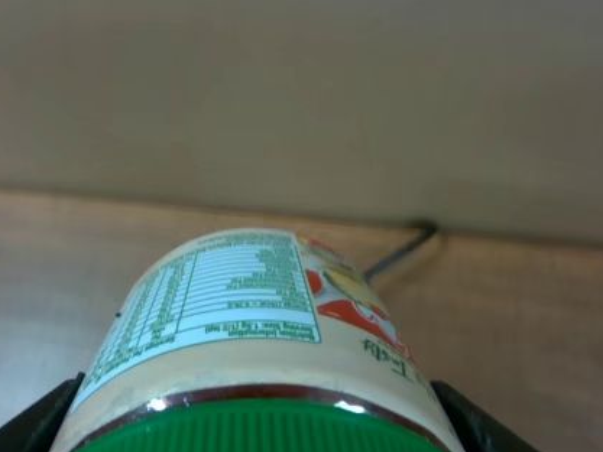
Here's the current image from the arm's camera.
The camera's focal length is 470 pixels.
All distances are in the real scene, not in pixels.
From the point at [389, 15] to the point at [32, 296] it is 26.8 cm.
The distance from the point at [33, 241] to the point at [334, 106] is 23.1 cm.
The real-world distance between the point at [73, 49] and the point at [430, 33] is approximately 16.3 cm.
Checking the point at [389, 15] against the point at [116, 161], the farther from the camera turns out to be the point at [116, 161].
